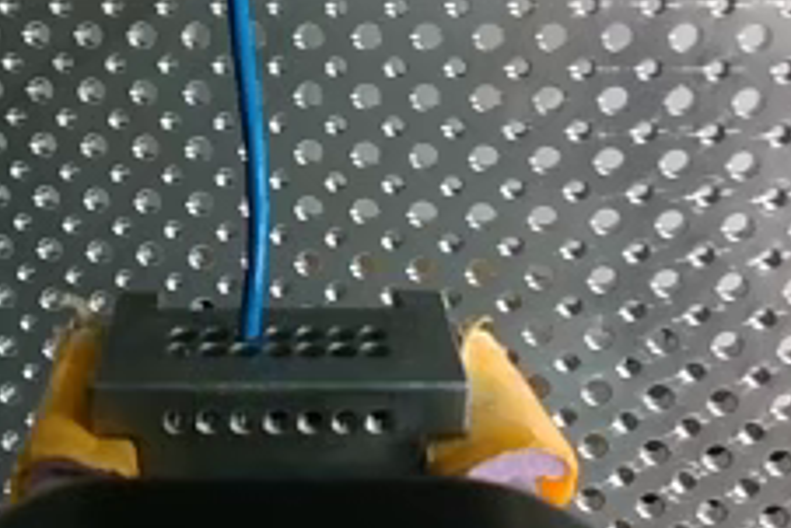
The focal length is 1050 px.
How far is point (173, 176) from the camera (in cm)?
38.5
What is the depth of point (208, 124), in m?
0.374
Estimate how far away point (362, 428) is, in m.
0.115
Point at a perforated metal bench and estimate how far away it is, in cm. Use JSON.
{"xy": [652, 127], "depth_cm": 34.3}
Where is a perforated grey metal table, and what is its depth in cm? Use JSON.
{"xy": [736, 211], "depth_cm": 34.1}
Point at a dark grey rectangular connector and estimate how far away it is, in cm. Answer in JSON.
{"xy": [278, 361], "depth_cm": 11.8}
